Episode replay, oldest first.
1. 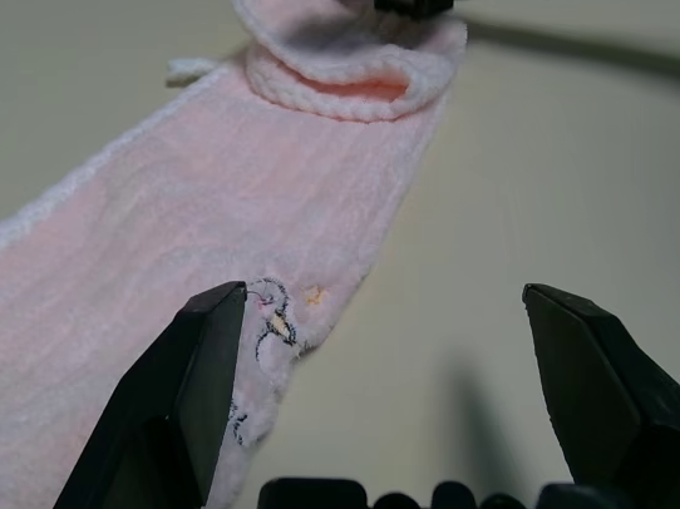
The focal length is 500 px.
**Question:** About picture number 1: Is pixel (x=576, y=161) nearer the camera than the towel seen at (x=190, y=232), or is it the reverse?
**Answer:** The towel seen at (x=190, y=232) is nearer the lens.

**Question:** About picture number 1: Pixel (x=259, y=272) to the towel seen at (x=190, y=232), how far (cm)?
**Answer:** About 3.0 cm.

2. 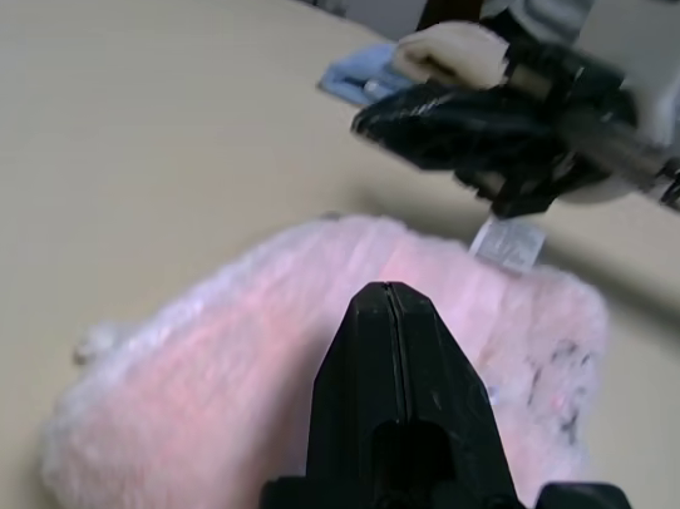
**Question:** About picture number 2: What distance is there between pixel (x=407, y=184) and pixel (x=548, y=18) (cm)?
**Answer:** About 90.1 cm, straight-line.

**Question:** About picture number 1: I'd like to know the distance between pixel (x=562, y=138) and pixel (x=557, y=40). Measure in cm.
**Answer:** Approximately 14.9 cm.

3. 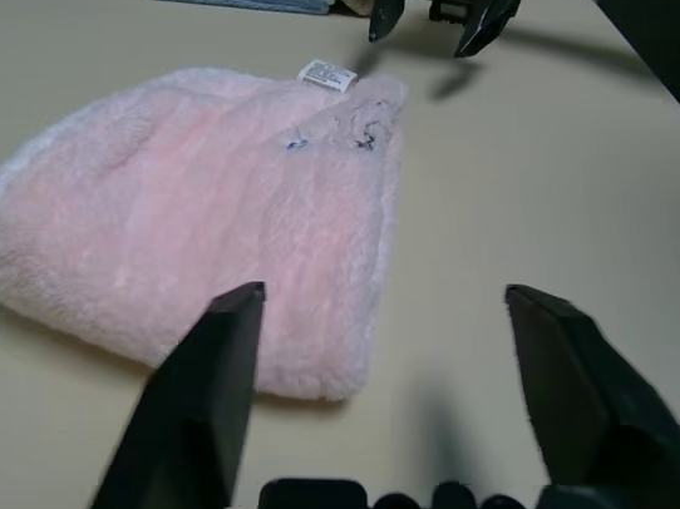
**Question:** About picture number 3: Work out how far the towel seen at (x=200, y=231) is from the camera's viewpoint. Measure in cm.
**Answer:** I'd say 15.7 cm.

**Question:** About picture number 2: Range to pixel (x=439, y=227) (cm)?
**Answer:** It's about 30.8 cm away.

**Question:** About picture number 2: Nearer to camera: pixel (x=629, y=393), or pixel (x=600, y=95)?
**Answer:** Going with pixel (x=600, y=95).

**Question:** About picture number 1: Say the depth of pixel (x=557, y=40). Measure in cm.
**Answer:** Somewhere near 36.1 cm.

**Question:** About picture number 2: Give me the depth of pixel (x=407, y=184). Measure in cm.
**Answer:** Around 34.5 cm.

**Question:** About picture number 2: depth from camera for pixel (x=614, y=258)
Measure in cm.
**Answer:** I'd say 34.7 cm.

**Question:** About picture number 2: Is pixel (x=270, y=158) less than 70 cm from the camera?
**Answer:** Yes.

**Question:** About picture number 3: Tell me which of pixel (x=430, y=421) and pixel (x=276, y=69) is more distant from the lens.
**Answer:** Farther: pixel (x=276, y=69)

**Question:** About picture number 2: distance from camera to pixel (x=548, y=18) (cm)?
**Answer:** Approximately 102.2 cm.

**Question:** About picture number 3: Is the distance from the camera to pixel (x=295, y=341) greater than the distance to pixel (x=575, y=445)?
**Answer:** Yes.

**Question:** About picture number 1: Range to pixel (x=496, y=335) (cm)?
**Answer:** It's roughly 16.2 cm from the lens.

